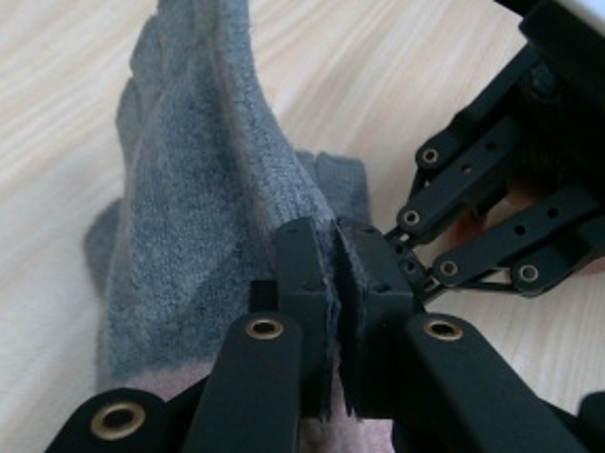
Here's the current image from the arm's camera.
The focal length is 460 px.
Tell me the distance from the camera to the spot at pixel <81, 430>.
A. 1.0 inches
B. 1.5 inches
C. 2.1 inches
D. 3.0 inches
C. 2.1 inches
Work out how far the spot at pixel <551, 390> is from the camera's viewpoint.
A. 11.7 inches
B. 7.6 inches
B. 7.6 inches
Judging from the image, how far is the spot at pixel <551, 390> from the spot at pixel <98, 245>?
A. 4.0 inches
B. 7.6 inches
B. 7.6 inches
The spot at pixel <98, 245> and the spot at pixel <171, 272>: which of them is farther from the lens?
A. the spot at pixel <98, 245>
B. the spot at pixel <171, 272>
A. the spot at pixel <98, 245>
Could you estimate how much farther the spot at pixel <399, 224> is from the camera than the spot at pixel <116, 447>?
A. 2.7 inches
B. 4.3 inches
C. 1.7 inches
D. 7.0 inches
B. 4.3 inches
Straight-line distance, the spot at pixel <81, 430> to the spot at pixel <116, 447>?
0.2 inches
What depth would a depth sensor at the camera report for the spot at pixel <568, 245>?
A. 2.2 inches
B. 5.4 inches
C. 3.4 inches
B. 5.4 inches
